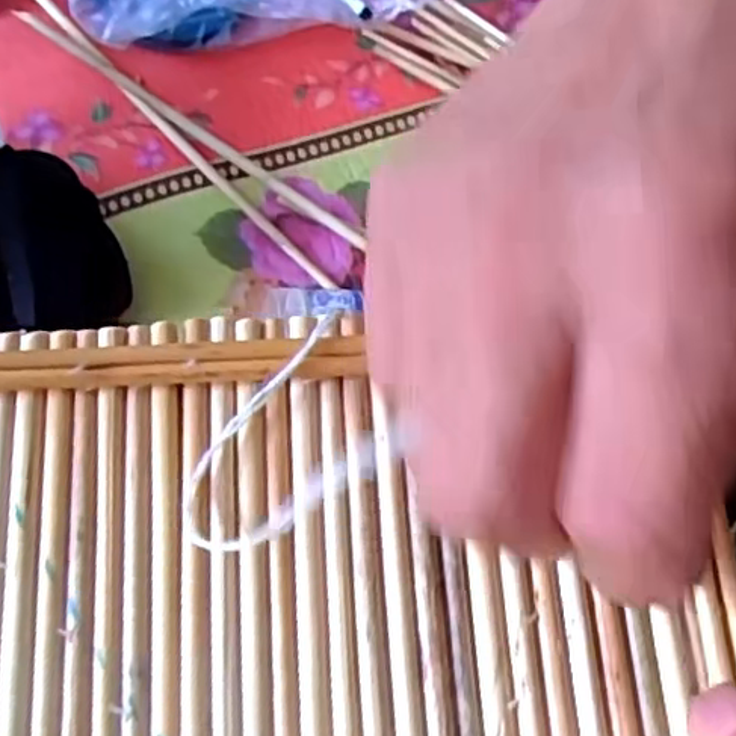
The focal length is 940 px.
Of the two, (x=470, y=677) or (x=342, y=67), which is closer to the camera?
(x=470, y=677)

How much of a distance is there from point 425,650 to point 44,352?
0.103 m

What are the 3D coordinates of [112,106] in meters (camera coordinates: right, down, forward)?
(-0.213, -0.218, 0.765)

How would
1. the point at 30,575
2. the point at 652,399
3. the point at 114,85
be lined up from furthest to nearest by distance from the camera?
the point at 114,85, the point at 30,575, the point at 652,399

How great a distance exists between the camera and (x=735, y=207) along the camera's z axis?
13.4 centimetres

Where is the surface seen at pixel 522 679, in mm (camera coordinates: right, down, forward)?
(31, 64, 198)

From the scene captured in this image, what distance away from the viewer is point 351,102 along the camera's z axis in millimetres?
798

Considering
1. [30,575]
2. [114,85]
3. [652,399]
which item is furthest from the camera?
[114,85]

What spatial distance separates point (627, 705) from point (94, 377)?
13.0 centimetres

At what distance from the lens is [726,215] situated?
13.3 centimetres

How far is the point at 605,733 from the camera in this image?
196 millimetres

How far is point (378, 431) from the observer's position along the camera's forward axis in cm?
21.0

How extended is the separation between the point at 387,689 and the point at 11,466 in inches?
3.61

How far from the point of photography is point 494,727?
19.4cm

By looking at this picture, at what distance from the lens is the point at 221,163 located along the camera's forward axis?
735mm

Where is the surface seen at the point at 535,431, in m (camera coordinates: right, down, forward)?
(0.026, 0.010, 0.150)

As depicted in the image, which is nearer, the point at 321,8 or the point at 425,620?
the point at 425,620

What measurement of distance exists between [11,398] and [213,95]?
613mm

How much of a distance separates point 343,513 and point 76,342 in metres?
0.070

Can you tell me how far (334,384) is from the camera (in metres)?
0.213

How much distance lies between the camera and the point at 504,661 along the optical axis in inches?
7.80

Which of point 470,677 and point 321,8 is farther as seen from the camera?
point 321,8
